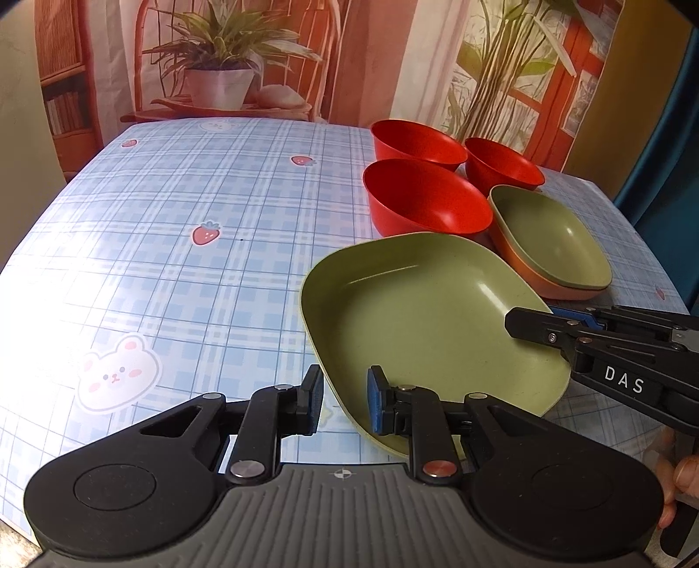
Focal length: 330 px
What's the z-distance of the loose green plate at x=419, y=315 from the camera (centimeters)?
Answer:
18.2 centimeters.
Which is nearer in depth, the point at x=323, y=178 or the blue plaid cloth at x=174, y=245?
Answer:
The blue plaid cloth at x=174, y=245.
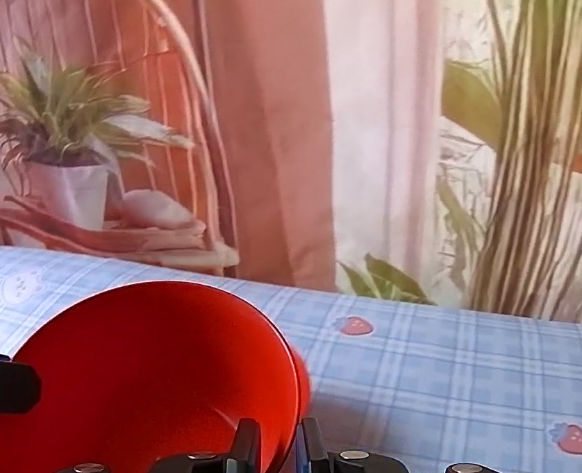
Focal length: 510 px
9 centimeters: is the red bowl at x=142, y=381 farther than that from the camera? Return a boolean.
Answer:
True
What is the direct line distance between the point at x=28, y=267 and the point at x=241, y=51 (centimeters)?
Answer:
33.2 centimeters.
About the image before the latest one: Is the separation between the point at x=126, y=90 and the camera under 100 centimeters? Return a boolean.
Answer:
True
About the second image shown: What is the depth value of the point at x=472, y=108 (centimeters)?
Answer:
41.2 centimeters.
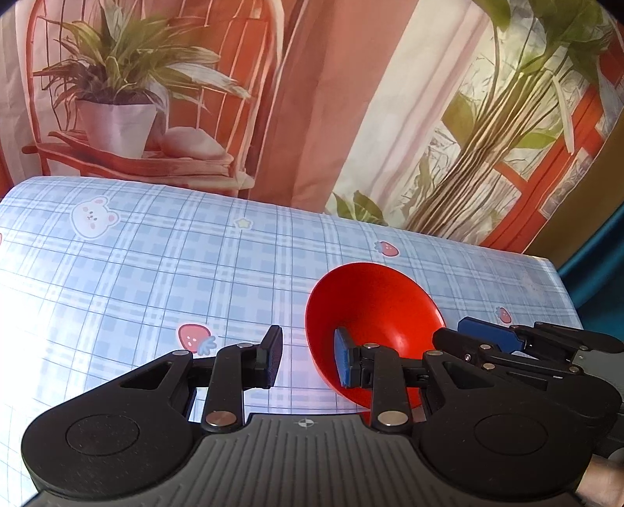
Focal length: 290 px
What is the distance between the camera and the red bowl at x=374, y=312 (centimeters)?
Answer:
22.9 centimeters.
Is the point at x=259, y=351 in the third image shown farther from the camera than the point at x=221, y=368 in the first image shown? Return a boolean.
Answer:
False
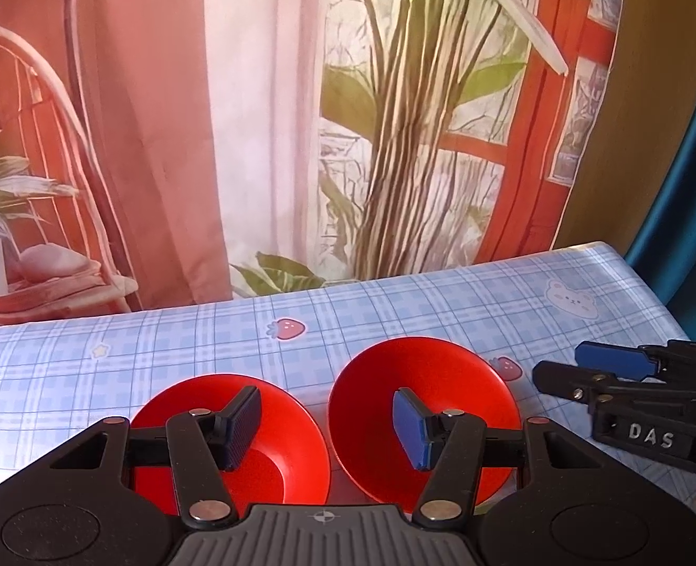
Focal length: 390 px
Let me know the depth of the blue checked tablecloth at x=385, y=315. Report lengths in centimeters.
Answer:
34.4 centimeters.
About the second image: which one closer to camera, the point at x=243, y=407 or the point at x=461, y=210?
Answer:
The point at x=243, y=407.
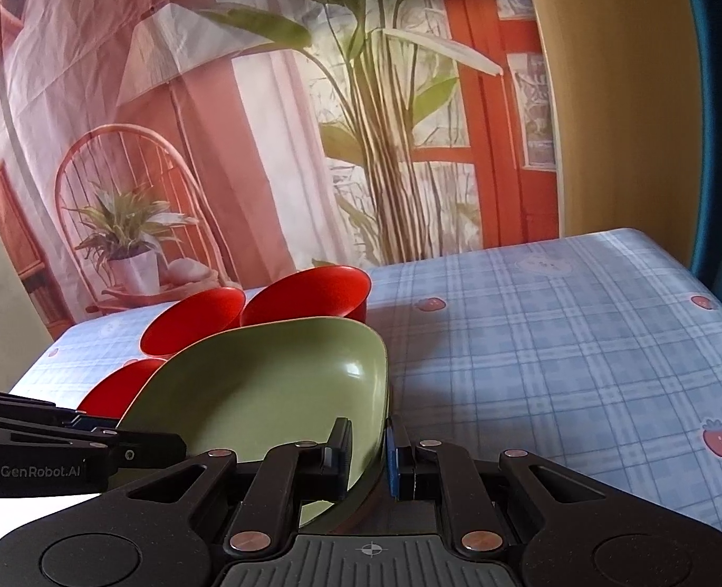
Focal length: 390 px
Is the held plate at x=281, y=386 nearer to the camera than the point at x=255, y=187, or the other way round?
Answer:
The held plate at x=281, y=386.
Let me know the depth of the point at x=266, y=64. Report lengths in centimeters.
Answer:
47.4 centimeters.
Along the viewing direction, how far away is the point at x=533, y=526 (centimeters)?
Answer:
5.9 centimeters.
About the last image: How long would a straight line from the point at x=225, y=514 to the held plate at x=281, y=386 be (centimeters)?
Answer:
12.5 centimeters.
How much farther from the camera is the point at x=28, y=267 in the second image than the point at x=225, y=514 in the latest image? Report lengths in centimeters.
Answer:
46.9 centimeters.
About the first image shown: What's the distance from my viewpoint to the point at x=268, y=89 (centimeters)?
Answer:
54.4 centimeters.
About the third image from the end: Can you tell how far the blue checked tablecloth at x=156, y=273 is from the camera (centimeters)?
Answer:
23.7 centimeters.
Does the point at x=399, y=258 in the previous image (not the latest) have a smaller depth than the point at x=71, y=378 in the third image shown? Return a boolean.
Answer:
False
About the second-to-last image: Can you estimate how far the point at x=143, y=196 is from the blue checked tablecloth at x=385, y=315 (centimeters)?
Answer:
26.6 centimeters.
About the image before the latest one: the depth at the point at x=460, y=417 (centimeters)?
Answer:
9.7 centimeters.
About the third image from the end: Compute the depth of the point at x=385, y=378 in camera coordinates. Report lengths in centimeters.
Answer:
7.8 centimeters.
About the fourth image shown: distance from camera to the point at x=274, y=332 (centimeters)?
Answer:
32.3 centimeters.
